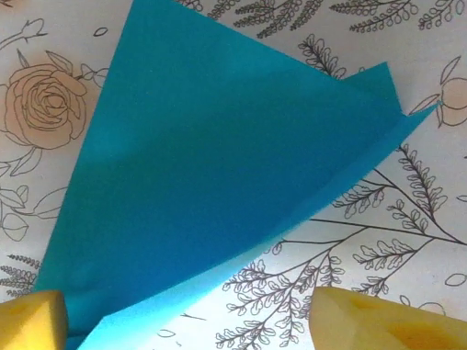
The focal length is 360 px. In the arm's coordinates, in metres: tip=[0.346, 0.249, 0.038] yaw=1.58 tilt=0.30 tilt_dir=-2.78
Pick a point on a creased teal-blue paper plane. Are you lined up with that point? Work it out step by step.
Creased teal-blue paper plane: pixel (220, 142)
Going straight down, the gripper lands at: (194, 274)
Error right in the image ≈ 0.008 m
Error up in the image ≈ 0.041 m
Image right, in the arm's axes = (cos(yaw), sin(yaw)) = (cos(1.58), sin(1.58)) = (-0.009, 1.000)
Image up, in the arm's axes = (-sin(yaw), cos(yaw)) = (-1.000, -0.009)
Move = error right * image right + error up * image up = 0.008 * (-0.009, 1.000) + 0.041 * (-1.000, -0.009) = (-0.041, 0.008) m
Goal = tip + move = (0.346, 0.249) + (-0.041, 0.008) = (0.305, 0.257) m
Length of the move = sqrt((-0.041)^2 + 0.008^2) = 0.042 m
Lined up (within 0.02 m)? 0.042 >= 0.02, so no
